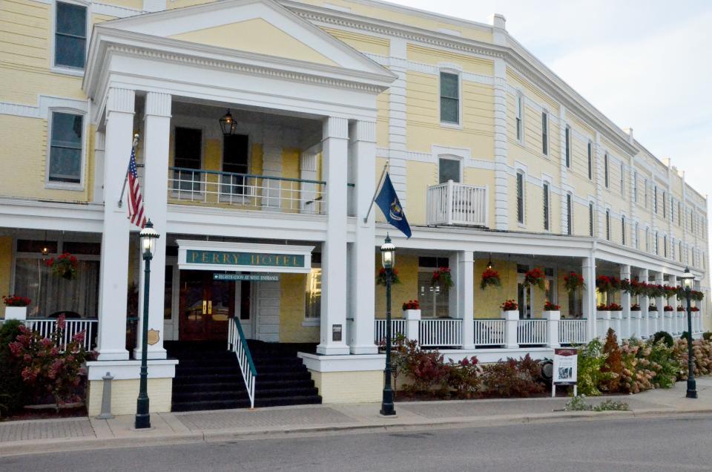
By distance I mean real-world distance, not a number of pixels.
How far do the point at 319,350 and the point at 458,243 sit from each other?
5291 millimetres

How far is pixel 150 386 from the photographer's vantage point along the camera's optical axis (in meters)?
14.9

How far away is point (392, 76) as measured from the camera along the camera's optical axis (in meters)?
18.1

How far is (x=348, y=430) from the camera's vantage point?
14078 mm

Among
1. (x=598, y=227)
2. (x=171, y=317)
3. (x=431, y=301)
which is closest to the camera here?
(x=171, y=317)

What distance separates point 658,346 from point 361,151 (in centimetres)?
1312

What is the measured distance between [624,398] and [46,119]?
17.2 m

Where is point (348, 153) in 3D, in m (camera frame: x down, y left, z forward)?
(-2.17, 0.20, 18.75)

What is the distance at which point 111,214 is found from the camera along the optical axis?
597 inches

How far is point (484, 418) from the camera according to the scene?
15.7 m

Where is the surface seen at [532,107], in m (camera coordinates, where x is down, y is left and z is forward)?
(-4.83, -6.65, 27.03)

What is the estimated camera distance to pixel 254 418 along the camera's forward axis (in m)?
14.6

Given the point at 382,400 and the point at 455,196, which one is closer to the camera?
the point at 382,400

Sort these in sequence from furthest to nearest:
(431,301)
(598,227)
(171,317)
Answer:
(598,227)
(431,301)
(171,317)

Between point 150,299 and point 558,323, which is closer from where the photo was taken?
point 150,299

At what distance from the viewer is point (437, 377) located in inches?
715

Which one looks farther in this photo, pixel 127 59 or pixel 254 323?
pixel 254 323

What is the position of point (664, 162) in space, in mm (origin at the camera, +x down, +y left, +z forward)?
(-4947, -20708, 48000)

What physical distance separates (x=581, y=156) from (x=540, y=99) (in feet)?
16.4

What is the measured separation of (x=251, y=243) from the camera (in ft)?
54.5

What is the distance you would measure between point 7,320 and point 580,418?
12.8m

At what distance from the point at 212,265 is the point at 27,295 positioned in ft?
17.7

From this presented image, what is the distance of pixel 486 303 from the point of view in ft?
79.5
